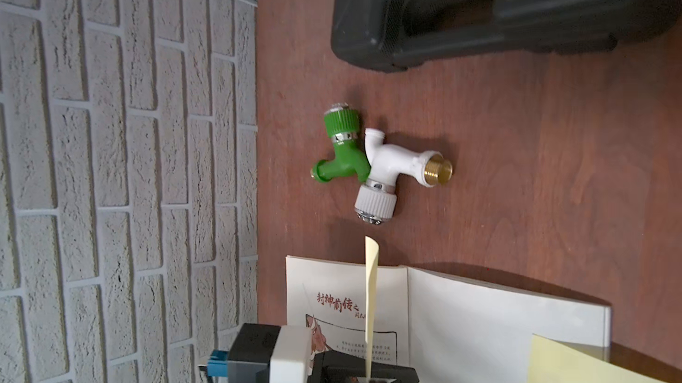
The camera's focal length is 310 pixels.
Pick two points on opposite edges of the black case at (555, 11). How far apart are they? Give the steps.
Physical span ≈ 22.6 cm
Edges: (334, 11), (680, 11)
Span in pixels = 680 − 334 = 346 px
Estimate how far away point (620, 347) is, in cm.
18.1
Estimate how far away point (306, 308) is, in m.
0.41
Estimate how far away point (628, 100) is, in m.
0.17
